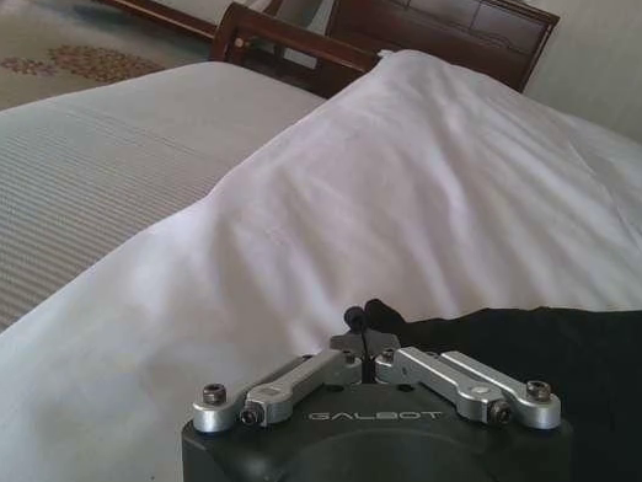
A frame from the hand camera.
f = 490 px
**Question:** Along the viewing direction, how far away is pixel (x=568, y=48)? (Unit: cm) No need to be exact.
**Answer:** 288 centimeters.

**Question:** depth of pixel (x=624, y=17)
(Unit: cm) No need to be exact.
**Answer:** 274 centimeters.

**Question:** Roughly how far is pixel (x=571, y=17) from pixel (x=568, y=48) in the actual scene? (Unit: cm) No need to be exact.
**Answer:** 17 centimeters.

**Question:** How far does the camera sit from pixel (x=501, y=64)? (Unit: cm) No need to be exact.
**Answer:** 259 centimeters.

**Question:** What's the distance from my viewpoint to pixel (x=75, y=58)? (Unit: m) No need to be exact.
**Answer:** 2.33 meters.

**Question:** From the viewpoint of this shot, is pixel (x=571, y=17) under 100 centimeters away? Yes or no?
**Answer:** No.

